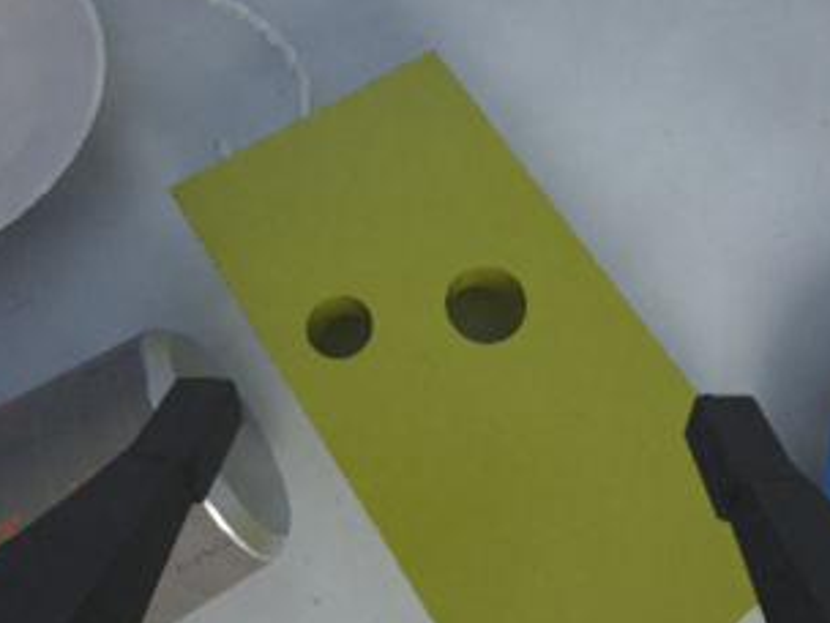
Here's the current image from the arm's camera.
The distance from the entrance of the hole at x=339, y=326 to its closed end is 1.2 in.
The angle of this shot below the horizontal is 77 degrees.
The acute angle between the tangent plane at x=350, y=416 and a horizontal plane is 0 degrees.
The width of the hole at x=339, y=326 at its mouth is 0.8 in.
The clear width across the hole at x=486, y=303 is 1.1 in.
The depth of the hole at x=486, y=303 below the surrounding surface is 1.1 in.
